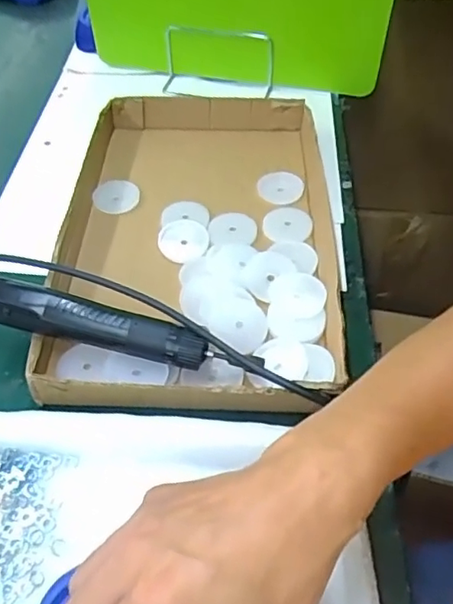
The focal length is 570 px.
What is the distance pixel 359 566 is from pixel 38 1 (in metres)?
1.017

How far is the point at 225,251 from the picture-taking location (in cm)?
56.8

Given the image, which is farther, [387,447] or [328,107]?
[328,107]

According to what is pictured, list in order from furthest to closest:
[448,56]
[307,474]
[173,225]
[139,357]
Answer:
[448,56] > [173,225] > [139,357] > [307,474]

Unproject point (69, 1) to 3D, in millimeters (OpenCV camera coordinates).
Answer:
(-279, -536, 994)

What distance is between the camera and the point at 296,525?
27.0 centimetres

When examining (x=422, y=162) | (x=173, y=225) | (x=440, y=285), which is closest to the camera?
(x=173, y=225)

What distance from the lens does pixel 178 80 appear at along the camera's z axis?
0.803m

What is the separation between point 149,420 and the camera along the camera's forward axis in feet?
1.349

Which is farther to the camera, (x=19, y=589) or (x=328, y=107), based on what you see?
(x=328, y=107)

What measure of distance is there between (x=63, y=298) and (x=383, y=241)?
2.740 ft

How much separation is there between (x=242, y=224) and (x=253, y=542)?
0.389 m

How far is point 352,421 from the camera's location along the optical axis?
1.056ft

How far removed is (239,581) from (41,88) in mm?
758

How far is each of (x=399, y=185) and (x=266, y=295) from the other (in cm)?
65.5

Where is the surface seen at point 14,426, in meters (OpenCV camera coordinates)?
(-0.153, 0.089, 0.409)

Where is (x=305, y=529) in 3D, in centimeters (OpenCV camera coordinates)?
(3.6, 10.5, 27.1)

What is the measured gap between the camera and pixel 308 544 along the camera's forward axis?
10.61 inches

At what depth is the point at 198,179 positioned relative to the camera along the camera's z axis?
29.91 inches

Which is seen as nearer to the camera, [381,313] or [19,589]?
[19,589]

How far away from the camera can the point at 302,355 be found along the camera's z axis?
1.593 feet

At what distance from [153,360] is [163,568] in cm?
23.3

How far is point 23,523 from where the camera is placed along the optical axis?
38.5cm
